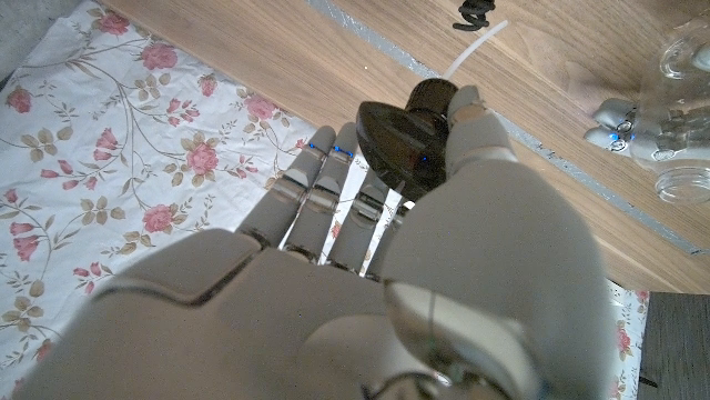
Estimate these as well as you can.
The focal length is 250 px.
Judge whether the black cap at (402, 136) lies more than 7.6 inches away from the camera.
no
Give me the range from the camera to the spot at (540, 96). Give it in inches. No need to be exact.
12 inches
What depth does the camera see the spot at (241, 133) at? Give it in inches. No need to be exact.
21 inches
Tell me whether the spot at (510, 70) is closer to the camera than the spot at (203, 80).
yes
